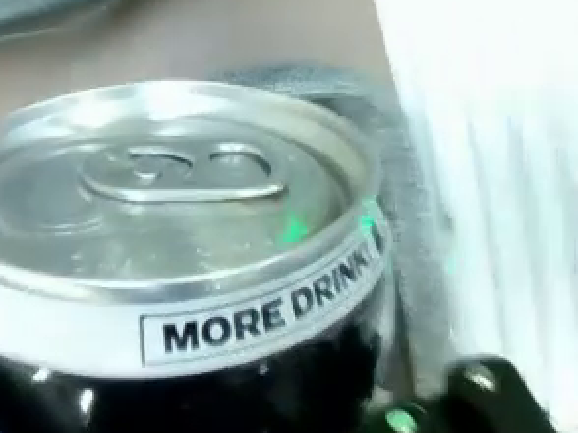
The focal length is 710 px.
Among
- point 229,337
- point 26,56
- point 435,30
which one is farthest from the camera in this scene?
point 435,30

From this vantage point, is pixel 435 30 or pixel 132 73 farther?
pixel 435 30

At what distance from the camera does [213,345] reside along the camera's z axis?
0.09m

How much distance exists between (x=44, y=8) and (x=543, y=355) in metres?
0.41

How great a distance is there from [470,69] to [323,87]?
239 millimetres

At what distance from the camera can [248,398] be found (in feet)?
0.32

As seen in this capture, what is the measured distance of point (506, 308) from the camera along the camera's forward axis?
49.0cm

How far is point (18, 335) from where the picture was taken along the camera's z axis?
94mm

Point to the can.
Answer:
(156,268)

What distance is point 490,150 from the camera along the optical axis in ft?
1.54

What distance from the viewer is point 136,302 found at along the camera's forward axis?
92 mm

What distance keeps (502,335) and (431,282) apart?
9.82 inches

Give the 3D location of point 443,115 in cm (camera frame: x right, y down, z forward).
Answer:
(10.4, -6.5, 46.4)

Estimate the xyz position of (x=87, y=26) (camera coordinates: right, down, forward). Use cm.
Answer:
(-9.3, -8.9, 31.5)

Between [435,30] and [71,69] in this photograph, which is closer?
[71,69]

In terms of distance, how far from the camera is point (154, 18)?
12.44 inches

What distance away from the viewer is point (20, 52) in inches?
12.39

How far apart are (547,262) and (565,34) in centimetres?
15.7
